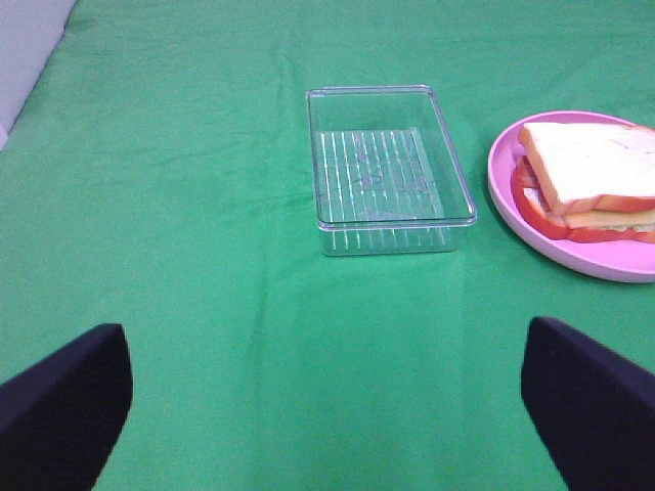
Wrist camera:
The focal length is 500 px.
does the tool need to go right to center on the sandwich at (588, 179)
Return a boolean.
True
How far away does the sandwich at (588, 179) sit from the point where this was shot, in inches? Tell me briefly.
17.5 inches or so.
